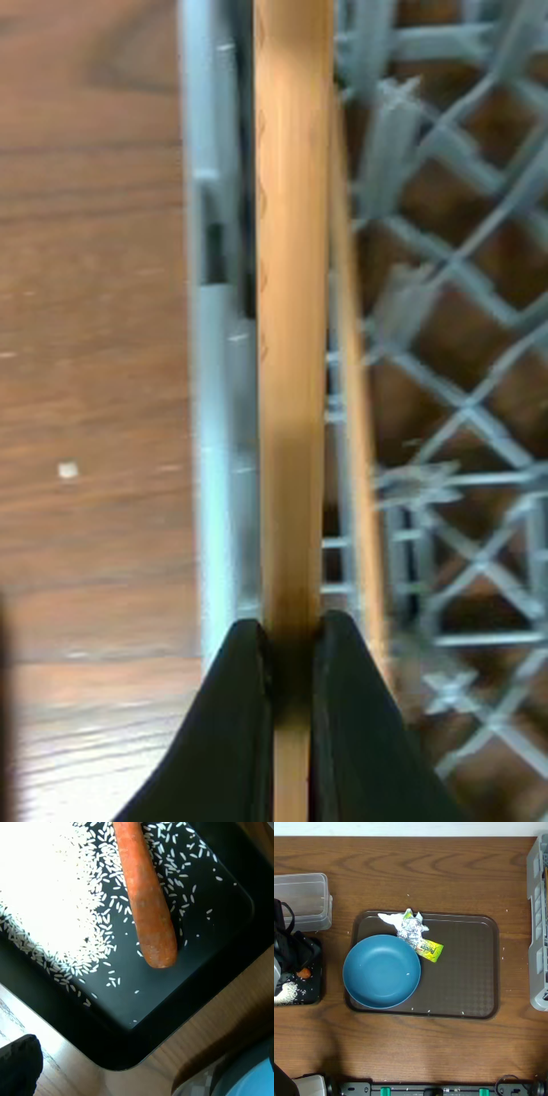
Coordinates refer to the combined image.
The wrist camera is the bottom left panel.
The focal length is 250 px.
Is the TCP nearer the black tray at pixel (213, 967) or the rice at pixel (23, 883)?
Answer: black tray
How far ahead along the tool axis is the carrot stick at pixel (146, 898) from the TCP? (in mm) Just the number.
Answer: 108
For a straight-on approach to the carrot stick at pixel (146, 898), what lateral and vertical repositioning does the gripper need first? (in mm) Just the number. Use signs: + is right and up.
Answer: -5, 33
